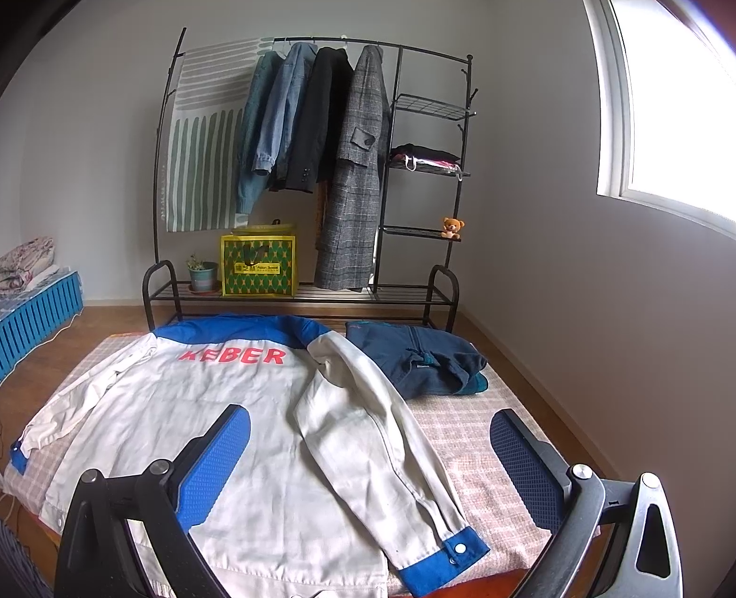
<question>How far is the spot at (350, 250) to the spot at (537, 356) (m)?</question>
<answer>about 1.0 meters</answer>
<question>How far is the spot at (529, 298) to the spot at (491, 308) (m)?</question>
<answer>about 0.3 meters</answer>
<question>How far is the spot at (502, 91) to the spot at (412, 250) (m)?</question>
<answer>about 1.2 meters</answer>
<question>0.69 meters — is the spot at (350, 250) closer than that to the camera? (Y/N)</question>
<answer>N</answer>
<question>From where the camera sits, does the spot at (412, 250) lie nearer than the spot at (529, 298)? (Y/N)</question>
<answer>N</answer>
<question>Does the spot at (503, 153) sit beyond the 0.7 meters mark from the camera? (Y/N)</question>
<answer>Y</answer>
